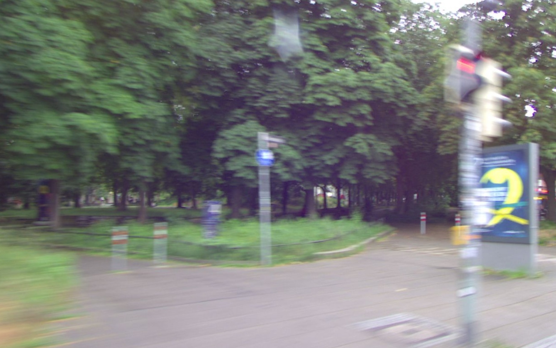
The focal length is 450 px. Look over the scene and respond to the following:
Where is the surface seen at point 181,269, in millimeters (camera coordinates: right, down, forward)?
(-2097, 2005, 9677)

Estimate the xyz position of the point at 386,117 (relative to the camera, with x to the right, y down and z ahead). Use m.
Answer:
(5.76, -2.84, 24.20)

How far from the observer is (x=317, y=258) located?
1150 centimetres

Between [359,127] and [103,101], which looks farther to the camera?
[359,127]

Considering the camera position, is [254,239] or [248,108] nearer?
[254,239]

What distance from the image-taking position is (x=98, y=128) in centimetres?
1416

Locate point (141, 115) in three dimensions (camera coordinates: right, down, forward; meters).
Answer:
(-5.37, -2.22, 17.79)

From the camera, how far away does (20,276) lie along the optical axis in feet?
19.5

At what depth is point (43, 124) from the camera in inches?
572

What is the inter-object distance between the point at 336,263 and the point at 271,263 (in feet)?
5.33

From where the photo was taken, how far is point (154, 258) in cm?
1154

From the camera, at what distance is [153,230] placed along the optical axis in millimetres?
16482

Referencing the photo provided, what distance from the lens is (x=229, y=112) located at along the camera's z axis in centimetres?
2345

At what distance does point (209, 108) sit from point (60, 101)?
8639 millimetres

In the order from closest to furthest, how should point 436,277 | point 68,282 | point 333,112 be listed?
point 68,282 → point 436,277 → point 333,112

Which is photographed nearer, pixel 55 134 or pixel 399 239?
pixel 55 134

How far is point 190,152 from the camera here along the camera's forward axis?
25421 mm

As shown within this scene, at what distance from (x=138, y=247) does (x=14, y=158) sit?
17.4 feet

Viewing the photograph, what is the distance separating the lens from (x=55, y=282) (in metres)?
6.66

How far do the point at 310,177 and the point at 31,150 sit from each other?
49.2 ft

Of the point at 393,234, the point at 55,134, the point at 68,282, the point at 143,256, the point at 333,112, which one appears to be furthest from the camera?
the point at 333,112

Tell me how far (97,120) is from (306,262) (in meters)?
9.99

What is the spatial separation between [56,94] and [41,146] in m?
2.37
